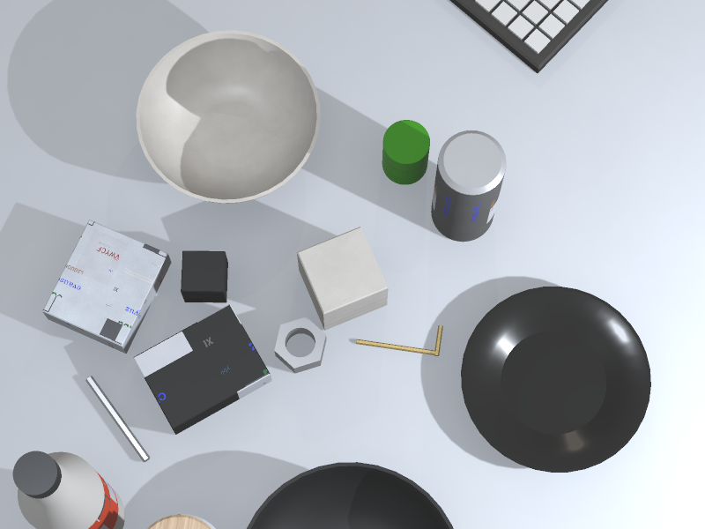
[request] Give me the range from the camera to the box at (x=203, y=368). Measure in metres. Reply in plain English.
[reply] The box at (x=203, y=368) is at a depth of 1.36 m.
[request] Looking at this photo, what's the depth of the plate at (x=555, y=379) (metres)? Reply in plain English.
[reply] Measured from the camera, the plate at (x=555, y=379) is 1.38 m away.
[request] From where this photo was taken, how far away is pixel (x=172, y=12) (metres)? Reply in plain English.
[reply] Seen from the camera, pixel (x=172, y=12) lies at a depth of 1.47 m.
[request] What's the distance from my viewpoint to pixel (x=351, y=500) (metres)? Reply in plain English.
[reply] In this image, the depth of pixel (x=351, y=500) is roughly 1.34 m.
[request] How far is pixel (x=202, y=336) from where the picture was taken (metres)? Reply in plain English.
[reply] The depth at pixel (x=202, y=336) is 1.36 m.
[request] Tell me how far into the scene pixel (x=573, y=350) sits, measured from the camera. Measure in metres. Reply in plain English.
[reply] The distance between the lens and pixel (x=573, y=350) is 1.38 m.
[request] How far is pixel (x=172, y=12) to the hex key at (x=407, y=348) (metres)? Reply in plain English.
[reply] Pixel (x=172, y=12) and the hex key at (x=407, y=348) sit about 0.37 m from each other.
